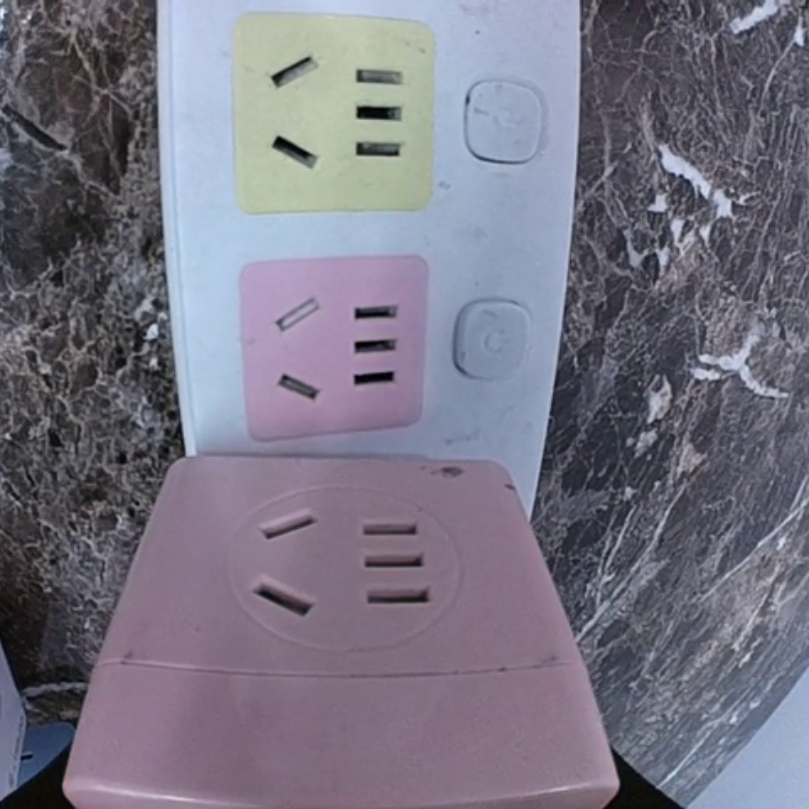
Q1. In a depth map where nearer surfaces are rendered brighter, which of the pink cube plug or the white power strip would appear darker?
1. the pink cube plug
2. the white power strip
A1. 2. the white power strip

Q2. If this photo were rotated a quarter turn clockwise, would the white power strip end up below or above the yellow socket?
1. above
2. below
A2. 2. below

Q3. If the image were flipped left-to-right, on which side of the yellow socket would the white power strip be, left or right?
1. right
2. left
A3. 2. left

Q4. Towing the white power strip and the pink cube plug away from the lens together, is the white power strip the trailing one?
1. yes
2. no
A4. 2. no

